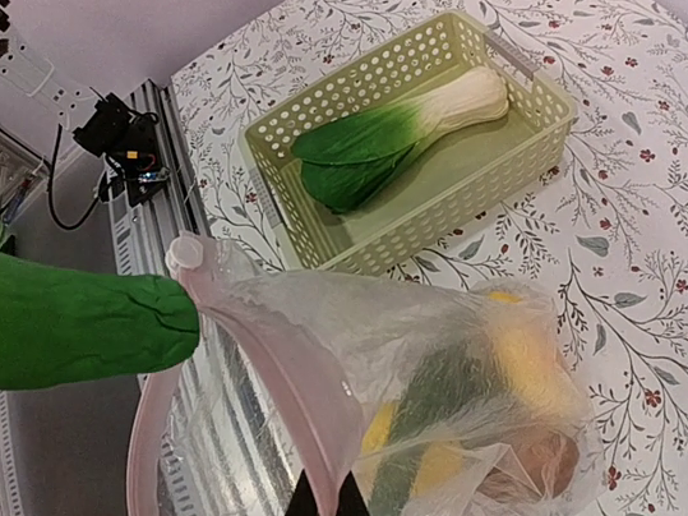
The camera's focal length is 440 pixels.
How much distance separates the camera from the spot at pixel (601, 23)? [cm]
Around 45.1 centimeters.
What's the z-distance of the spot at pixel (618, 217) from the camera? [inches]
Around 14.3 inches.
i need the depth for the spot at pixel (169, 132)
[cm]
Around 64.8 centimeters.
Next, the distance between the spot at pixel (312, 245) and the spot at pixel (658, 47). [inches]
Around 19.8 inches.
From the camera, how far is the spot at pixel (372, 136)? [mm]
Around 415 millimeters.
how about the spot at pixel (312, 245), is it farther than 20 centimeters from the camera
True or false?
True.
